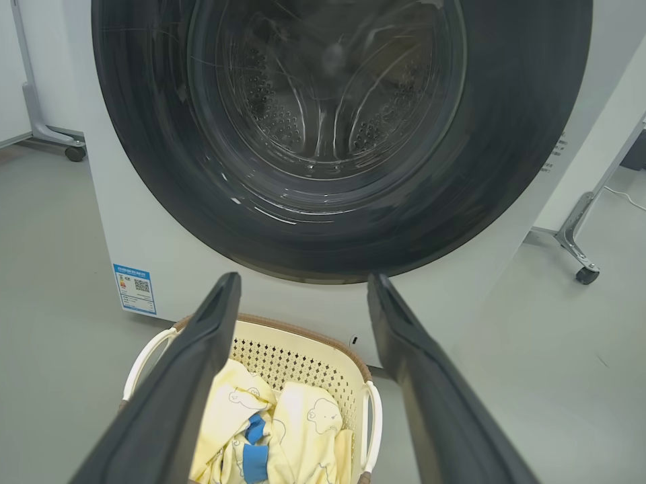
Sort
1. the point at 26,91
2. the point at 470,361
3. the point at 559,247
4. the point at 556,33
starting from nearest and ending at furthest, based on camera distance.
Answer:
the point at 556,33 < the point at 470,361 < the point at 26,91 < the point at 559,247

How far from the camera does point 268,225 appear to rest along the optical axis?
1.402 ft

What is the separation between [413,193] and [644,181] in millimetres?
2985

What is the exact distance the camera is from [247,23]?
36.0cm

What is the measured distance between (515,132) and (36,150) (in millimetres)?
1443

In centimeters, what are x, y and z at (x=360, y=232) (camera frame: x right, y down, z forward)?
(4.6, -1.1, 42.1)

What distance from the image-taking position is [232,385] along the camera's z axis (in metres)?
0.49

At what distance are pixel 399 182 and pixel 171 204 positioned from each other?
288mm

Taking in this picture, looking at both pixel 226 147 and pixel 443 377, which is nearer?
pixel 443 377

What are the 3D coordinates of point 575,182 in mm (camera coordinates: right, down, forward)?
(792, -188, 1077)

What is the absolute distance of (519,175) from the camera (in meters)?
0.35

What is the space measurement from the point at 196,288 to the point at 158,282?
0.220 ft

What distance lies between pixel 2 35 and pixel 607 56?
1.40 metres

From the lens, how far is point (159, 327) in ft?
2.01

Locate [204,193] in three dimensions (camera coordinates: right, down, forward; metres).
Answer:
(-0.150, -0.061, 0.410)

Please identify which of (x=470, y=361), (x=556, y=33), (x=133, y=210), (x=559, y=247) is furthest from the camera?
(x=559, y=247)

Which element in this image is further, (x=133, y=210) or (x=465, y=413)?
(x=133, y=210)

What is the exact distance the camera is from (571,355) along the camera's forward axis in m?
0.79

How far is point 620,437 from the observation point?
0.63m

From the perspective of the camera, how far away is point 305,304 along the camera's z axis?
0.54 meters

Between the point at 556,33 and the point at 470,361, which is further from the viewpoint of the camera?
the point at 470,361

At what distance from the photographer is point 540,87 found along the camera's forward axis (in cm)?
30.4

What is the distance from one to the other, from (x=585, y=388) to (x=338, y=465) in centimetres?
60.9
